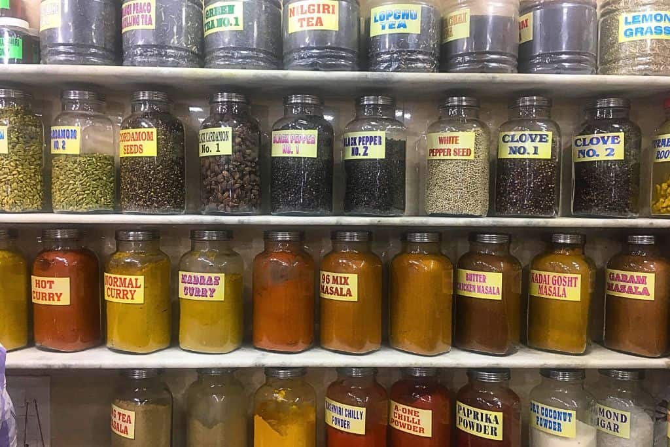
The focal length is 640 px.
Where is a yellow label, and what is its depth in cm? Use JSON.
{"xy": [555, 285], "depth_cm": 134.2}
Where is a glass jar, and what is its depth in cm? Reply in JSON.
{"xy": [152, 158], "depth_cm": 130.4}
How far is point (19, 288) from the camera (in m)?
1.355
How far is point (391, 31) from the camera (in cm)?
129.7
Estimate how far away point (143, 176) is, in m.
1.303
